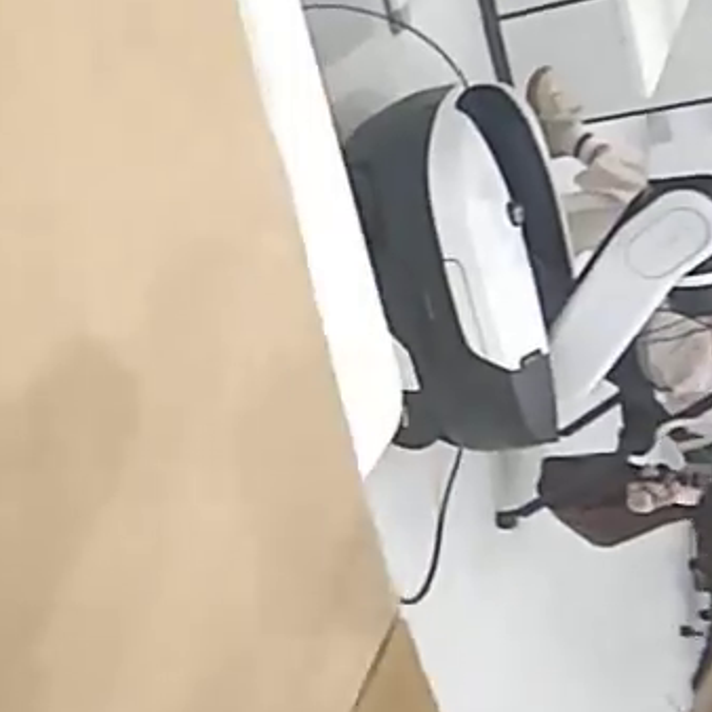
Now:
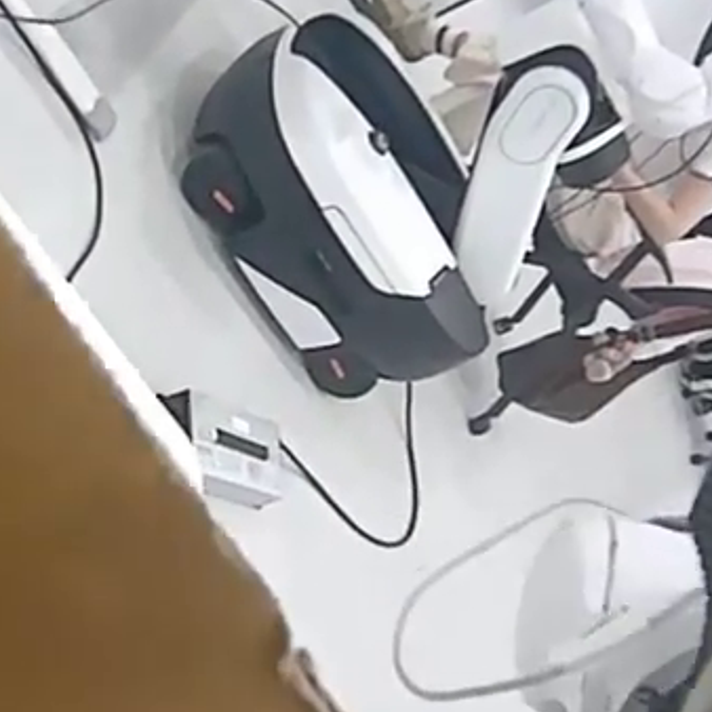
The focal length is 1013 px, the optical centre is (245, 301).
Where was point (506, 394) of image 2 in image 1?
[541, 498]
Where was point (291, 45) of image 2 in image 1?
[457, 101]
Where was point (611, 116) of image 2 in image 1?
out of view
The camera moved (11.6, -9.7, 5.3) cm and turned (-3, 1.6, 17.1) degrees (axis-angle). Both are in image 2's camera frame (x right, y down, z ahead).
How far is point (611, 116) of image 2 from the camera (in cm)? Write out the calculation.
Match in image 1: out of view, so can't triangulate
Depth by eye ≈ 174.6 cm
